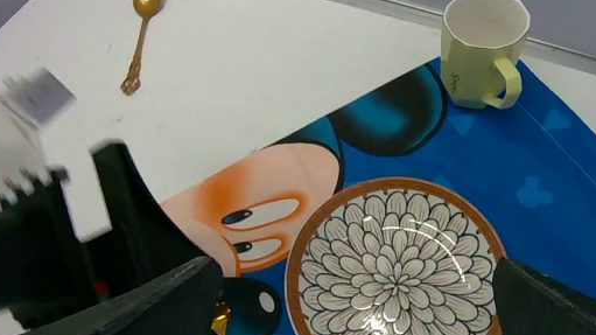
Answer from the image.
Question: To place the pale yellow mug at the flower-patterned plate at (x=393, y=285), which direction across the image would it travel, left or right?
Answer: left

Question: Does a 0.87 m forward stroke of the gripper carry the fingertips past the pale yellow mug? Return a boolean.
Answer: true

